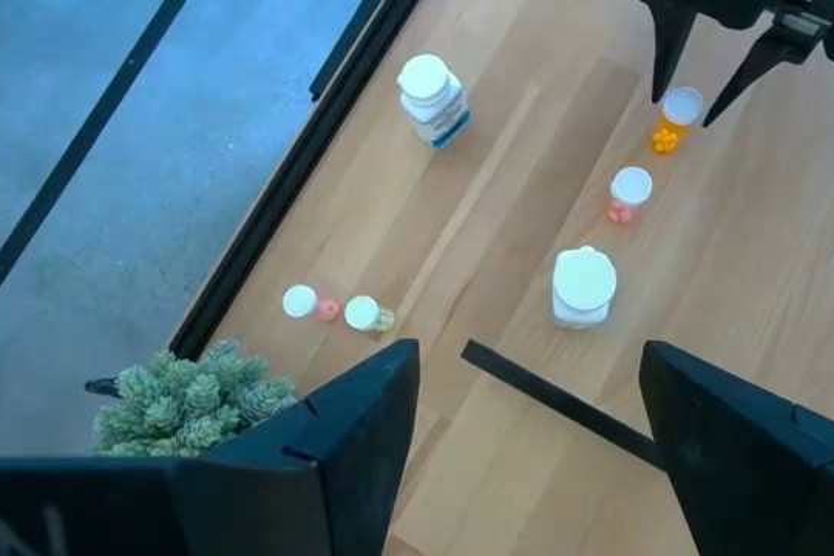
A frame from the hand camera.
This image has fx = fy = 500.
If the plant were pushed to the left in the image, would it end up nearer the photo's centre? no
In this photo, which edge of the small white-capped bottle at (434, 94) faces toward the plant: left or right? left
